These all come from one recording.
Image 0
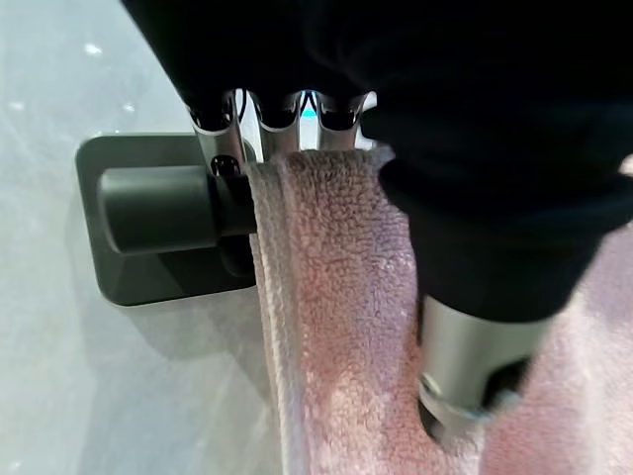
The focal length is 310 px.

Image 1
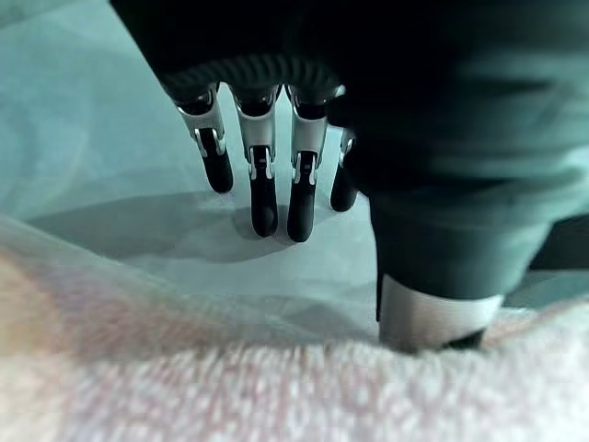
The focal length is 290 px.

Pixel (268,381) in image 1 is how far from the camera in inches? 2.7 inches
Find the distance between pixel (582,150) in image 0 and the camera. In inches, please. 1.8 inches
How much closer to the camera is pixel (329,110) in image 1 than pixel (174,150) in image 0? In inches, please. 2.4 inches
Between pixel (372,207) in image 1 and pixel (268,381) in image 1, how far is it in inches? 1.9 inches
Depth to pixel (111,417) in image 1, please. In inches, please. 2.6 inches
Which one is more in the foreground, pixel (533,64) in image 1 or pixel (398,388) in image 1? Pixel (533,64) in image 1
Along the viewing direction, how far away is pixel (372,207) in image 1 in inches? 2.7 inches
